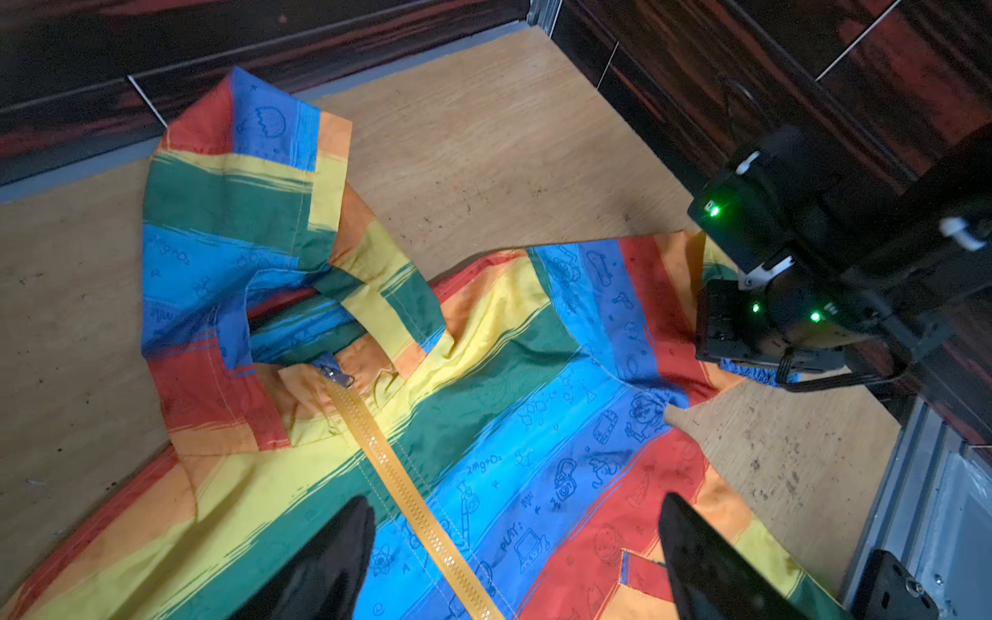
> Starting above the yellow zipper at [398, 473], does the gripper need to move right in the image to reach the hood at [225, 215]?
no
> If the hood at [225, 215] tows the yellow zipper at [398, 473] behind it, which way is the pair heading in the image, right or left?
left
